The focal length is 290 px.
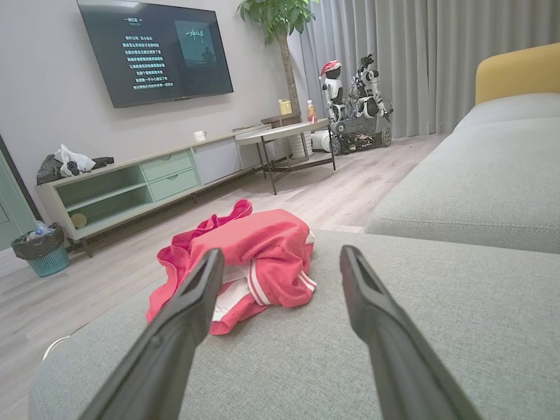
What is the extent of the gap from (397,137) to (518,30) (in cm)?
143.8

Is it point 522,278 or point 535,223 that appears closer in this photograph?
point 522,278

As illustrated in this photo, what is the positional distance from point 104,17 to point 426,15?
3038 millimetres

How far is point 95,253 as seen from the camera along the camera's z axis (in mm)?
1893

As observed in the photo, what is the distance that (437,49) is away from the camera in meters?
3.152

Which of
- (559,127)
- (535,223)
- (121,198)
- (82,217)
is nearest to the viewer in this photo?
(535,223)

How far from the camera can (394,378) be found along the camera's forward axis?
6.1 cm

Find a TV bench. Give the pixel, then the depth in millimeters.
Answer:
(137, 180), 2141 millimeters

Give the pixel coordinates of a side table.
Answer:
(283, 137)

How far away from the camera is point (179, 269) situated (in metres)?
0.396

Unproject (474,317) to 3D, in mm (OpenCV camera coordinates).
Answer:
(177, 98, 251)

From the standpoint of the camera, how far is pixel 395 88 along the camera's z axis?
351.6cm

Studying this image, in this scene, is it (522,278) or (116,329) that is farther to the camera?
(116,329)

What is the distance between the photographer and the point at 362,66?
3.317 m

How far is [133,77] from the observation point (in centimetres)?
225.7

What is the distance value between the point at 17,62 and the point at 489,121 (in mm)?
2692

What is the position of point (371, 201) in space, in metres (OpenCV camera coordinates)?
(0.537, -0.047, 1.705)

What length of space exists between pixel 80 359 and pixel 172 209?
7.797 ft

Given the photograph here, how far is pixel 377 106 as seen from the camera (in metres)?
3.286

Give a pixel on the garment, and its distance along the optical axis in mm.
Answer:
[249,262], 358 mm
